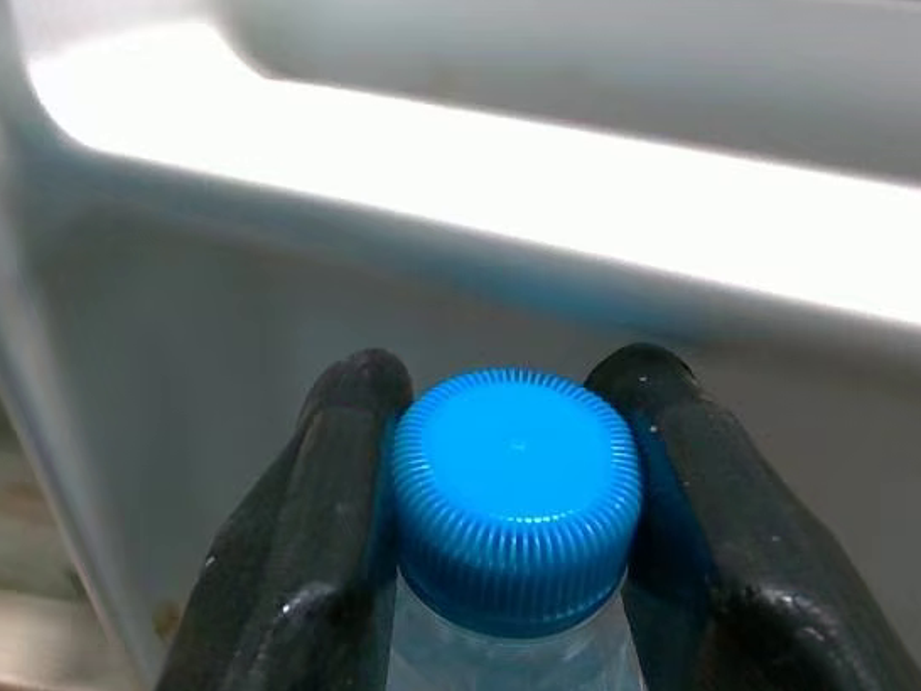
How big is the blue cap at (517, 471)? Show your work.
Physical size ≈ 3.1 cm
Opposite edges: (517, 369), (517, 636)
Apparent size = 636 - 369 = 267 px
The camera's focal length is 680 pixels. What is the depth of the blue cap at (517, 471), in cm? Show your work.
Distance = focal length * physical size / apparent size = 680 * 3.1 / 267 = 7.9 cm
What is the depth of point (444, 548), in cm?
6.9
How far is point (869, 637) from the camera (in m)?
0.06
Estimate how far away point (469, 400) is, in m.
0.08
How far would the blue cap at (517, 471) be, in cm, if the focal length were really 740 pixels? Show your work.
Distance = focal length * physical size / apparent size = 740 * 3.1 / 267 = 8.6 cm
